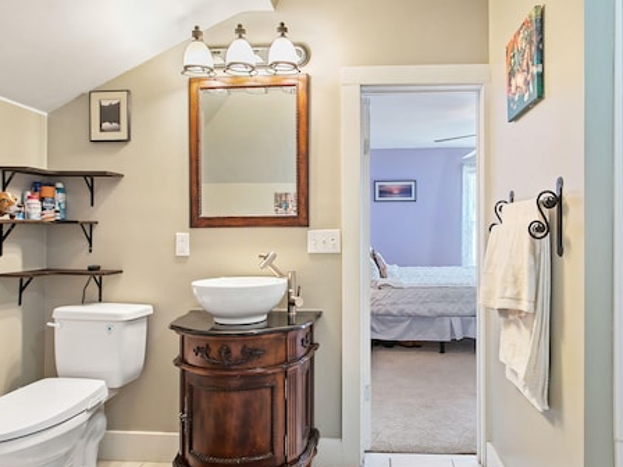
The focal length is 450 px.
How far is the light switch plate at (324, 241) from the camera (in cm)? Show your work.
Endpoints: (307, 241), (341, 241)
Real size ≈ 17.1 cm
Size in the image = 341 - 307 = 34 px
Distance from the camera = focal length * real size / size in the image = 450 * 17.1 / 34 = 226.3 cm
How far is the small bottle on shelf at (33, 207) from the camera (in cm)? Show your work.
Endpoints: (32, 190), (33, 220)
Real size ≈ 14.0 cm
Size in the image = sqrt((33 - 32)^2 + (220 - 190)^2) = 30 px
Distance from the camera = focal length * real size / size in the image = 450 * 14.0 / 30 = 210.0 cm
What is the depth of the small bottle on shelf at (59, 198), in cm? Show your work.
Endpoints: (60, 181), (61, 219)
Real size ≈ 19.3 cm
Size in the image = sqrt((61 - 60)^2 + (219 - 181)^2) = 38 px
Distance from the camera = focal length * real size / size in the image = 450 * 19.3 / 38 = 228.6 cm
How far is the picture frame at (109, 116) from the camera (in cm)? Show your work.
Endpoints: (109, 90), (109, 142)
Real size ≈ 26.9 cm
Size in the image = 142 - 90 = 52 px
Distance from the camera = focal length * real size / size in the image = 450 * 26.9 / 52 = 232.8 cm
